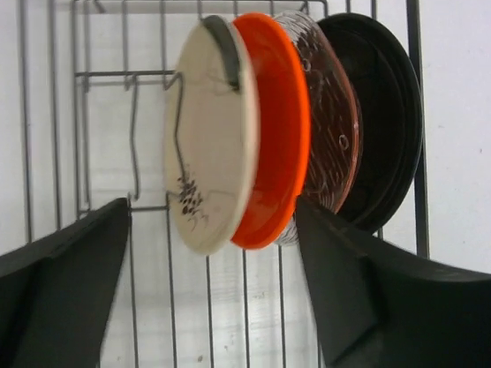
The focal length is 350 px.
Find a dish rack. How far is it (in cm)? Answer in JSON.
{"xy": [231, 308], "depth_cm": 30.8}
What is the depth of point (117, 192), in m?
0.299
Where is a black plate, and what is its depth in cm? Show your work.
Location: (374, 59)
Edge pixels: (365, 16), (386, 221)
Apparent span = √((386 - 365)² + (221 - 16)²) = 206 px
Actual span ≈ 11.7 cm
Depth = focal length · actual span / apparent span = 350 · 11.7 / 206 = 19.9 cm
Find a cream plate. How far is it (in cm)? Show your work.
Location: (219, 116)
Edge pixels: (211, 16), (211, 252)
Apparent span = 252 - 16 = 236 px
Actual span ≈ 13.8 cm
Depth = focal length · actual span / apparent span = 350 · 13.8 / 236 = 20.5 cm
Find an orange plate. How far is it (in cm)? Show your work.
Location: (278, 70)
Edge pixels: (271, 243), (272, 20)
Apparent span = √((272 - 271)² + (243 - 20)²) = 223 px
Actual span ≈ 12.3 cm
Depth = focal length · actual span / apparent span = 350 · 12.3 / 223 = 19.3 cm
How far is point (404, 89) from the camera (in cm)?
18.2
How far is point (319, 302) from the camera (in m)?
0.113
